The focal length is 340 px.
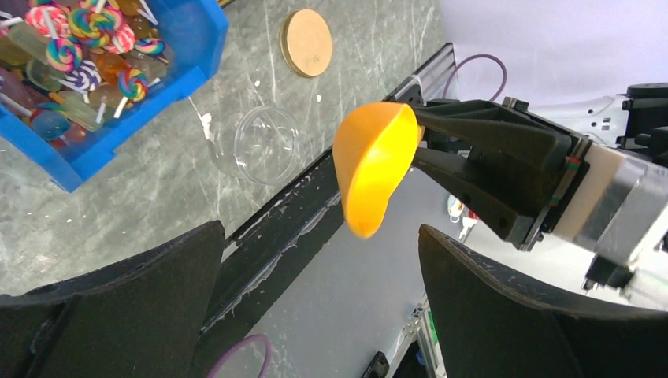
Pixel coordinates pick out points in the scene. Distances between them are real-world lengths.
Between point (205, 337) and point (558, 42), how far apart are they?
782 mm

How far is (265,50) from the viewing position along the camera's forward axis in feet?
1.328

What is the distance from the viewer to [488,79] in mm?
776

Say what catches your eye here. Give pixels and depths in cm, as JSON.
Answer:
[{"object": "bin", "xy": [142, 118], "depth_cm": 26.4}]

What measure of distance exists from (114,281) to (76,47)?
0.769 ft

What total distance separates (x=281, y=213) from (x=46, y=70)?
28.6cm

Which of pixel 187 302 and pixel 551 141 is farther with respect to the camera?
pixel 551 141

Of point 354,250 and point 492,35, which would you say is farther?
point 492,35

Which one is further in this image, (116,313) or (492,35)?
(492,35)

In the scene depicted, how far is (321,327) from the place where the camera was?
55.6cm

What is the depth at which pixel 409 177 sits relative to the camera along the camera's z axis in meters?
0.706

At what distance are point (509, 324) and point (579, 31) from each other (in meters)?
0.755

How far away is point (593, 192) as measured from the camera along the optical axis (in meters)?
0.189

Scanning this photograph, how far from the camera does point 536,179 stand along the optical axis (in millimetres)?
211

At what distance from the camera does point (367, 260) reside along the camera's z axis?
634 mm

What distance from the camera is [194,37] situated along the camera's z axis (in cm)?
26.3

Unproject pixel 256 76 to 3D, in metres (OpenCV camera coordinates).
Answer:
(-0.090, -0.135, 0.400)

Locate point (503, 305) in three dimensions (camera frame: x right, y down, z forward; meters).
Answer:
(0.038, 0.025, 0.075)
